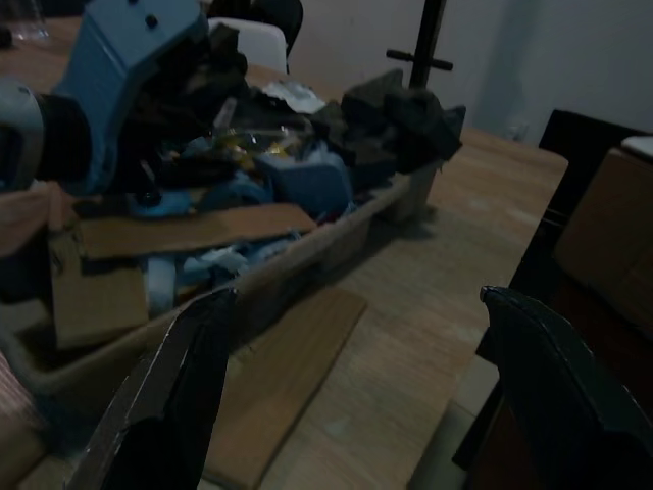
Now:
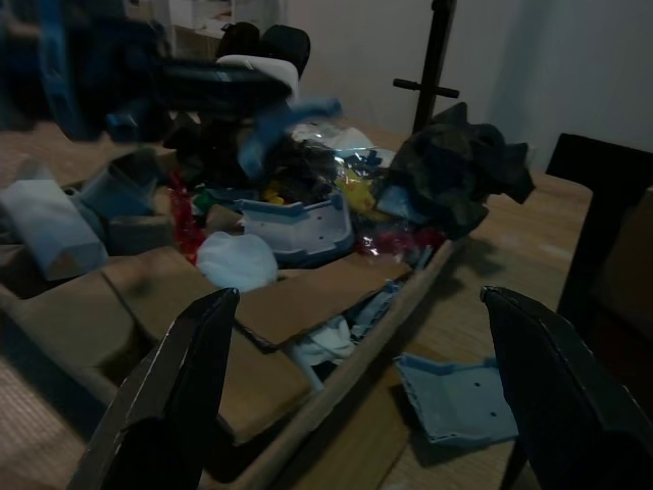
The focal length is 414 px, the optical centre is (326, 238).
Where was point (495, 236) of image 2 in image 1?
[465, 200]
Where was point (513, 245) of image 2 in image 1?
[482, 209]
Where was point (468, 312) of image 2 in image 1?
[427, 269]
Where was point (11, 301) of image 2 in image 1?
out of view
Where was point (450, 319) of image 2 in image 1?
[407, 274]
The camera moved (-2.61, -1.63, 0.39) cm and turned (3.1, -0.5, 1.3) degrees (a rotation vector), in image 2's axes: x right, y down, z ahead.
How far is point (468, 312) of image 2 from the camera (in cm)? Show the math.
Match in image 1: (427, 269)
Lens distortion: small
Without the rotation = (427, 269) rotated by (-3.1, 0.5, -1.3) degrees = (432, 289)
Parallax in x = 432 - 468 = -36 px
Pixels from centre = 432 - 326 = 106 px
Depth = (focal length * move right - pixels from centre * move ahead) / parallax = (414 * (-2.61) - 106 * 0.39) / (-36) = (-1080.54 - 41.34) / (-36) = -1121.88 / (-36) = 31.2 cm
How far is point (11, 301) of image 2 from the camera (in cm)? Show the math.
Match in image 1: out of view, so can't triangulate
Depth ~ 20.5 cm
